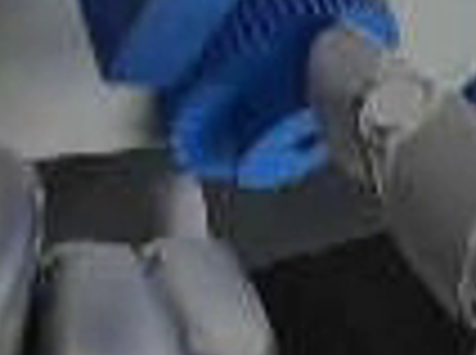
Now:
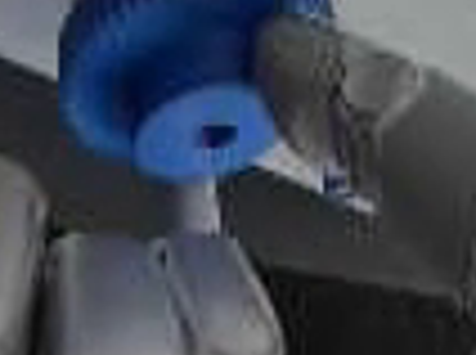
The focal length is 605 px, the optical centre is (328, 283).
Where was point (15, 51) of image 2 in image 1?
hidden
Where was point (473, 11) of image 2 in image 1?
out of view
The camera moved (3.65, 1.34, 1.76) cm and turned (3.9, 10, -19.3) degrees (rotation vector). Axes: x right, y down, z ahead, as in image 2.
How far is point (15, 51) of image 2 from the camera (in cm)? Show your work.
In image 1: hidden, so can't triangulate
Depth ≈ 14.8 cm
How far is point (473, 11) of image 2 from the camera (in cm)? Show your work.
In image 1: out of view, so can't triangulate
Depth ≈ 16.5 cm
